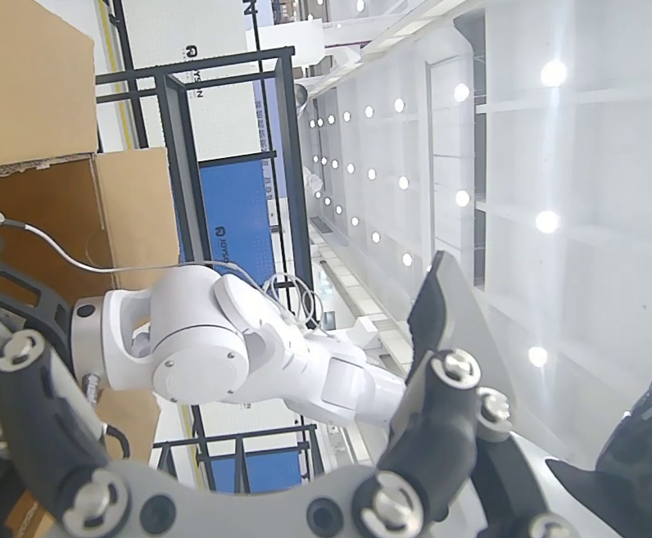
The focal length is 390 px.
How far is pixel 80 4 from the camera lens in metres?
2.046

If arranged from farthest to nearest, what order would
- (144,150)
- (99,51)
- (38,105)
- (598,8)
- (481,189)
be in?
(481,189) > (598,8) > (99,51) > (144,150) > (38,105)

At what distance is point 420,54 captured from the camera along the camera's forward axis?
19.352 ft

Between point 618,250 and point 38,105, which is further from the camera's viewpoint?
point 618,250

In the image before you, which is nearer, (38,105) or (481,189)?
(38,105)

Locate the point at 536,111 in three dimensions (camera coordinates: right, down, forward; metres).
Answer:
(2.251, -1.691, 4.534)

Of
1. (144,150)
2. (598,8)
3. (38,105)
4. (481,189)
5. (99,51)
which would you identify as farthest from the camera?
(481,189)

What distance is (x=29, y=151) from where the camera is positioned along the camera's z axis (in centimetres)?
24.0

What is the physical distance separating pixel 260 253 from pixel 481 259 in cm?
345.3

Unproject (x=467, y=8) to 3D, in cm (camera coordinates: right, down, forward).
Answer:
(179.7, -327.9, 504.9)

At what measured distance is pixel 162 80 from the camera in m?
0.912

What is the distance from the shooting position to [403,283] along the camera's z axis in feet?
23.313

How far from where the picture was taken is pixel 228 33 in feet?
9.230

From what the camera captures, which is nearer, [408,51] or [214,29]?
[214,29]

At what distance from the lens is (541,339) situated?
4981 millimetres

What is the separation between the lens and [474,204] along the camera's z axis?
5.608 metres

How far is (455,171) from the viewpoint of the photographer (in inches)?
227.28

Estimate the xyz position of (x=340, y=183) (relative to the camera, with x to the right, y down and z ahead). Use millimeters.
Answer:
(279, -1685, 7829)

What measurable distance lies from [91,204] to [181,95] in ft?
3.046

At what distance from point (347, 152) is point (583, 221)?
14.015 ft

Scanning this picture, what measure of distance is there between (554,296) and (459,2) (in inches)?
146.88

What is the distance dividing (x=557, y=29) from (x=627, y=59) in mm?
829

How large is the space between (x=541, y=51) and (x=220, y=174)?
12.017ft
